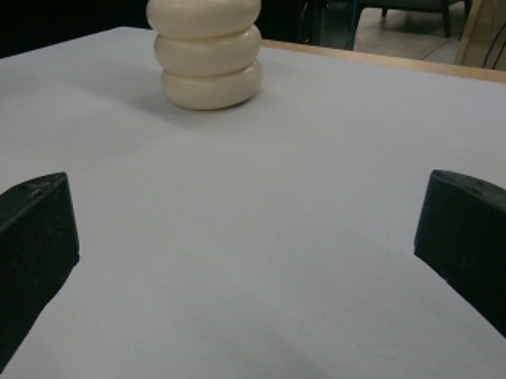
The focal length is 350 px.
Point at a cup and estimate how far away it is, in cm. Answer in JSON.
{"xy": [207, 53], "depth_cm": 29.4}
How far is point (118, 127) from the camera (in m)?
0.32
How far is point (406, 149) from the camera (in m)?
0.25
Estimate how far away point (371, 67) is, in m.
0.39
